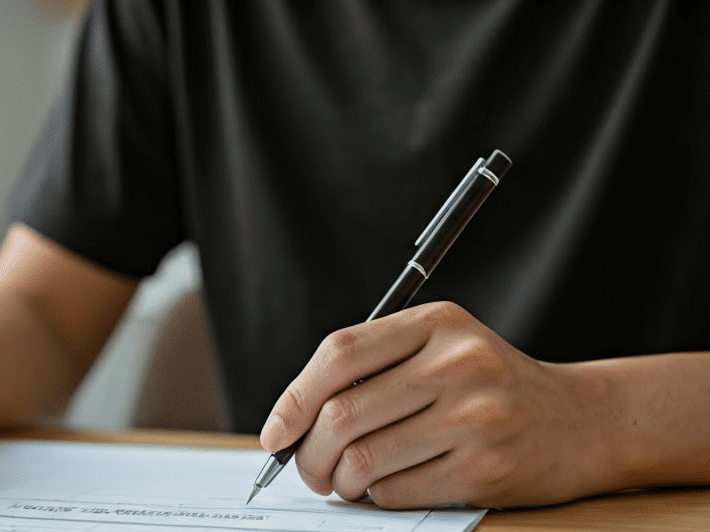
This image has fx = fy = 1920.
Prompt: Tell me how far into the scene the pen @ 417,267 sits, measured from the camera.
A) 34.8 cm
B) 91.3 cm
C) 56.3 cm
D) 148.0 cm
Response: C

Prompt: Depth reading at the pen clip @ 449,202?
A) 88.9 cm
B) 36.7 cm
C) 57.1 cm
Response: C

